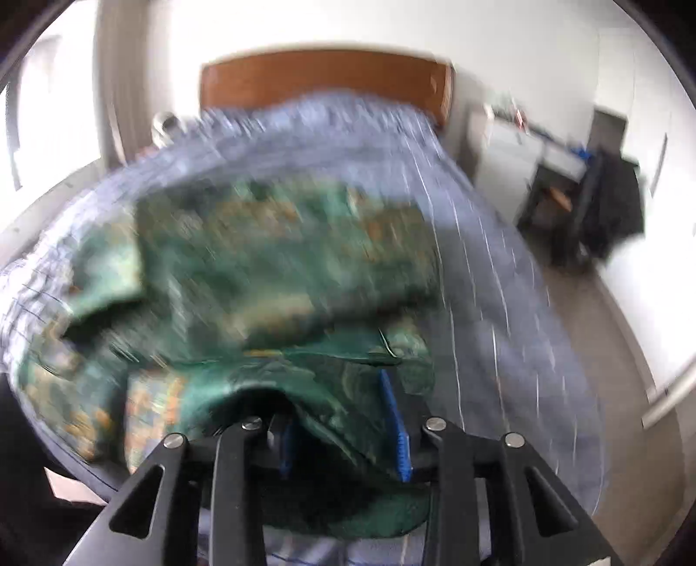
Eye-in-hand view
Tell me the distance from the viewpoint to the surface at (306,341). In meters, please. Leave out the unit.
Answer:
0.225
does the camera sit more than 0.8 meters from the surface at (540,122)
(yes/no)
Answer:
yes
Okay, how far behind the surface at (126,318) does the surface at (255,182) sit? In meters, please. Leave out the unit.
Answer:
0.290
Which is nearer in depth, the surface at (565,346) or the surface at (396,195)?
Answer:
surface at (565,346)
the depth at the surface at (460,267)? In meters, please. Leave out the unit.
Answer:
0.383
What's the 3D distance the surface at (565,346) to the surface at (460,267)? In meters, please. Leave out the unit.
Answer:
0.201
